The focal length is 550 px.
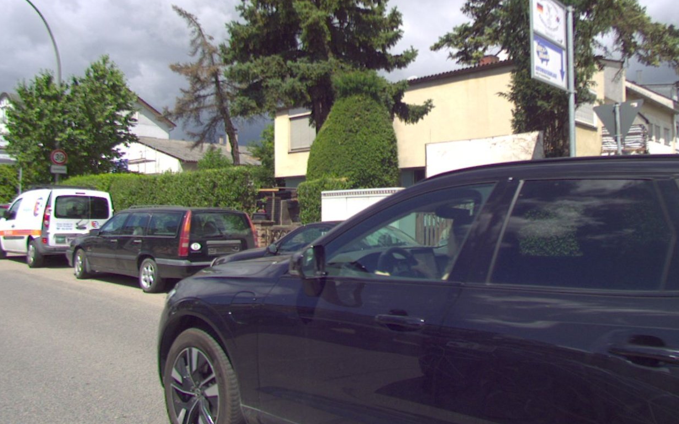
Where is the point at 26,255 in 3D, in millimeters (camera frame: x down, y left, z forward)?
(958, 7164, 13297)

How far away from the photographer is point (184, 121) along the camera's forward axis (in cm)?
1778

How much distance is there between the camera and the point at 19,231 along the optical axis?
45.2ft

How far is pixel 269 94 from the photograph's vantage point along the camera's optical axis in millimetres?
15239

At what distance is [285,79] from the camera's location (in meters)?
15.6

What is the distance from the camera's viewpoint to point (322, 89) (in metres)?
16.0

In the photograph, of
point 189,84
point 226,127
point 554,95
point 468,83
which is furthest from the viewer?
point 468,83

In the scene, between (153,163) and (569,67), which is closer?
(569,67)

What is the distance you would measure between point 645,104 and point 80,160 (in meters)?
21.3

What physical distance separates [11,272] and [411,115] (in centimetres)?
1069

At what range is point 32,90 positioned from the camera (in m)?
22.5

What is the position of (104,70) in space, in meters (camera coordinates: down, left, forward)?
(-5.82, 9.84, 23.75)

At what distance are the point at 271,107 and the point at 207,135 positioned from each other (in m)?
4.67

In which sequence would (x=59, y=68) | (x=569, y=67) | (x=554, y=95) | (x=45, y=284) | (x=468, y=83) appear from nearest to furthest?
(x=569, y=67), (x=554, y=95), (x=45, y=284), (x=468, y=83), (x=59, y=68)

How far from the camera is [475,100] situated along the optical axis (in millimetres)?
19671

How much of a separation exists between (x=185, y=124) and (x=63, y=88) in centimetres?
847

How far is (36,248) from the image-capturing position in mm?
12979

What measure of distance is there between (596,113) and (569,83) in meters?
1.21

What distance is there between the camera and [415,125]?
16.5m

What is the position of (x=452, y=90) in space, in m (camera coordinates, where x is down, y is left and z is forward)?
(-4.45, -4.25, 20.38)

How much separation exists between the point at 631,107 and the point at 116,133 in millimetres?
20767

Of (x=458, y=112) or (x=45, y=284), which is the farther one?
(x=458, y=112)

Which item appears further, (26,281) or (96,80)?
(96,80)
